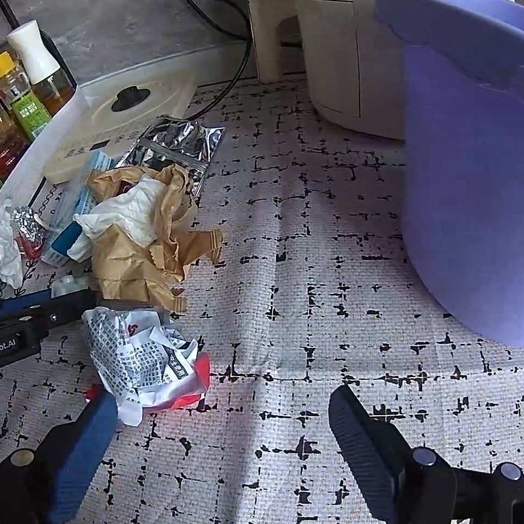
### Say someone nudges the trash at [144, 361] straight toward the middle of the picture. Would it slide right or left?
right

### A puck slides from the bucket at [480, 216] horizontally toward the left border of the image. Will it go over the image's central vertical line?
yes

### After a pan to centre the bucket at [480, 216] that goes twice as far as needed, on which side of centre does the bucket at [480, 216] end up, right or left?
left

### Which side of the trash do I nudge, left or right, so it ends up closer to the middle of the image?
left

